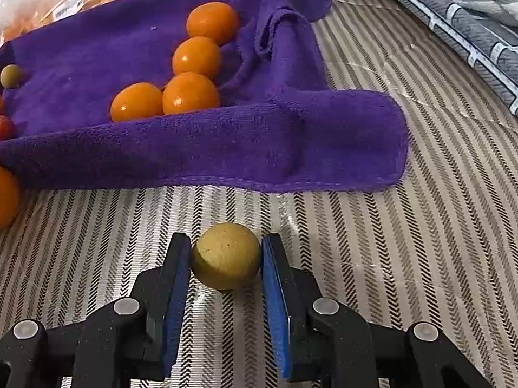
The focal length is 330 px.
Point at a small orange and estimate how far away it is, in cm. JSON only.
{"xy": [139, 101], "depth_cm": 17.7}
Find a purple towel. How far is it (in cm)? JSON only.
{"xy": [283, 130], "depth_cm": 13.7}
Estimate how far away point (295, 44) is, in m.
0.172
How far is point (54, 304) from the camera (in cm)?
13.4
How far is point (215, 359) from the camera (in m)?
0.106
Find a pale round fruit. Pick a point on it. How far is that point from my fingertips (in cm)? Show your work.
Where the fingertips would meet: pixel (228, 250), depth ≈ 12.9 cm
Pale round fruit: pixel (226, 255), depth ≈ 11.0 cm
Ahead = object depth − fingertip depth = 11.0 − 12.9 = -1.9 cm
Right of the fingertips ≈ -0.1 cm
Down from the fingertips ≈ -0.4 cm
Total distance = √(ahead² + right² + down²) = √((-1.9)² + (-0.1)² + (-0.4)²) = 1.9 cm
